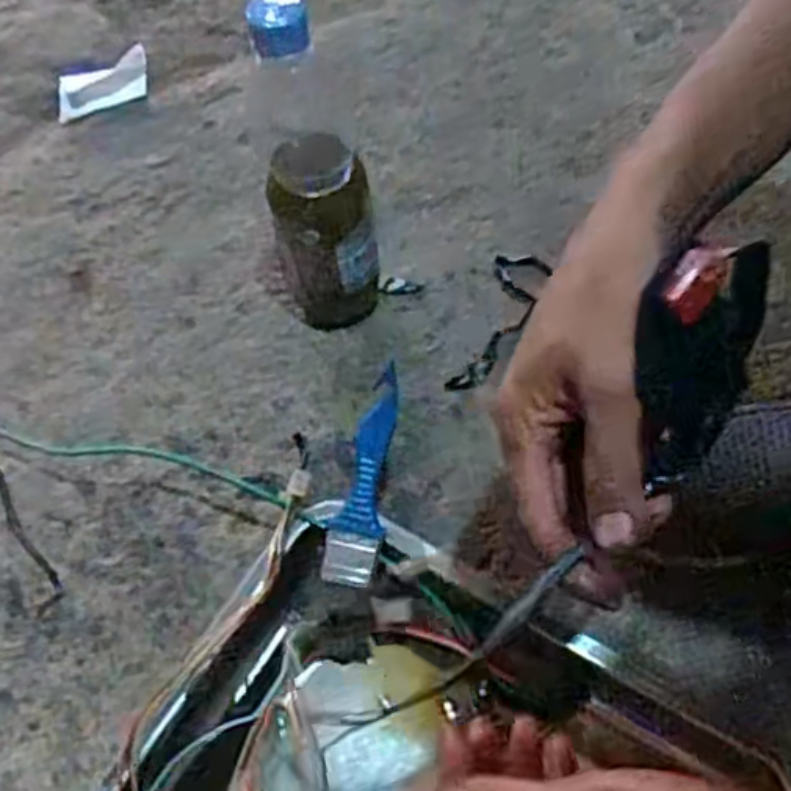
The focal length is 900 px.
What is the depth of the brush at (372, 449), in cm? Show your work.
Opposite edges: (393, 365), (332, 585)
Real size parallel to the image plane ~ 14.0 cm
Size in pixels = sqrt((393 - 332)**2 + (585 - 365)**2) = 228 px
Distance from the camera = focal length * real size / size in pixels = 900 * 14.0 / 228 = 55.3 cm
